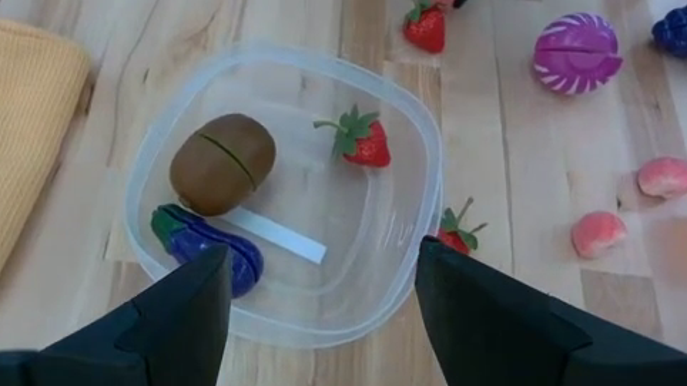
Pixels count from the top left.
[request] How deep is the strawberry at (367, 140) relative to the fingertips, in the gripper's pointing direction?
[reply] Approx. 18.6 cm.
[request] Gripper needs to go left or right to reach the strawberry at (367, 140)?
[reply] Going by the photo, right.
